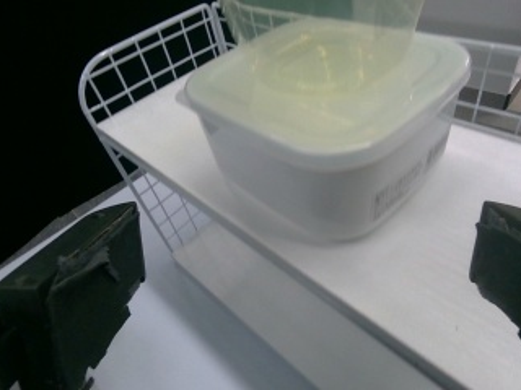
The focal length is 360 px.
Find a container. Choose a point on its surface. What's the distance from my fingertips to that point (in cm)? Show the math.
Where the fingertips would meet: at (304, 215), depth ≈ 11.2 cm
Container: at (328, 150), depth ≈ 13.3 cm
Ahead = object depth - fingertip depth = 13.3 - 11.2 = 2.1 cm
Right of the fingertips ≈ 1.1 cm
Down from the fingertips ≈ -2.3 cm
Distance = √(ahead² + right² + down²) = √(2.1² + 1.1² + (-2.3)²) = 3.3 cm
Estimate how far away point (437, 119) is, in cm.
16.0
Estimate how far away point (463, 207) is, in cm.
18.1
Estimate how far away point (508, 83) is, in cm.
143.8
